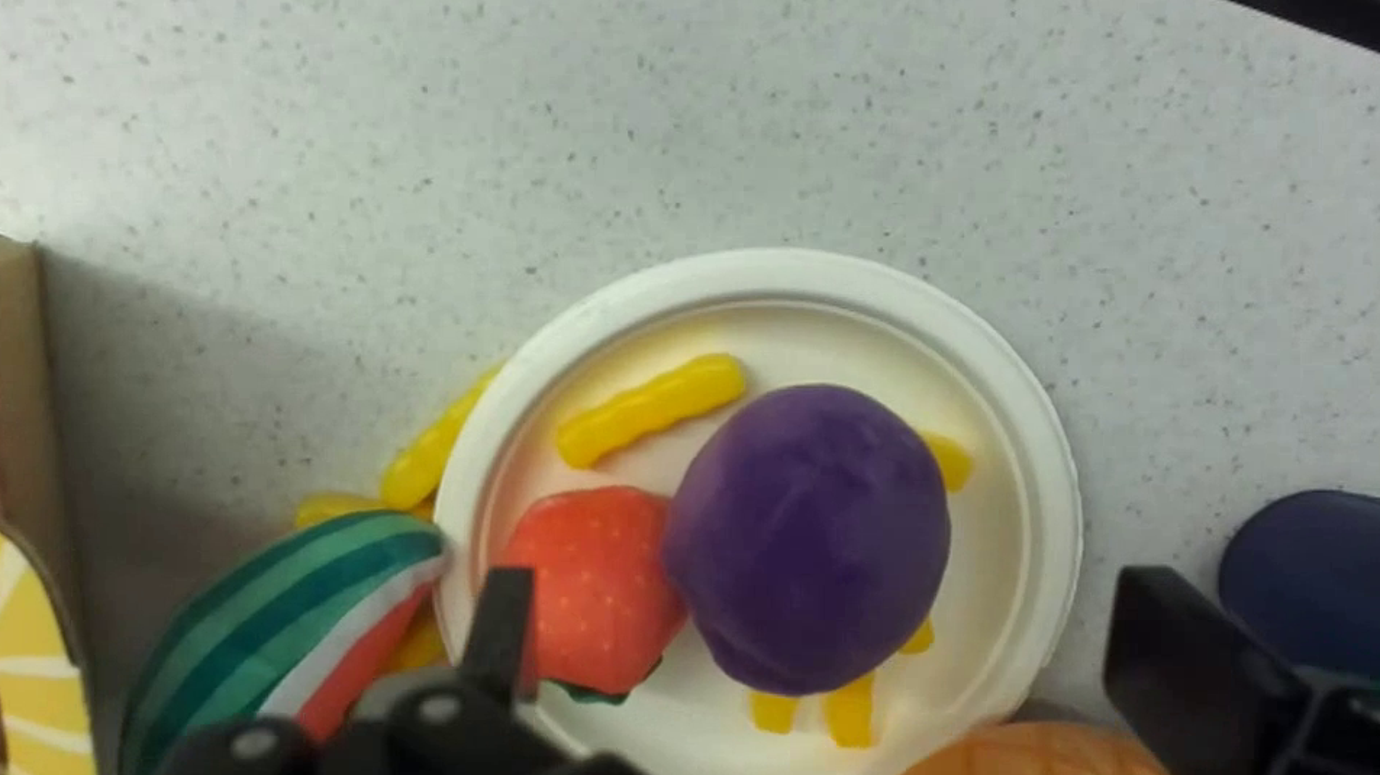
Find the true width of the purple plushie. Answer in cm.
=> approx. 6.2 centimetres
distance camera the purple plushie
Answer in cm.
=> approx. 21.5 centimetres
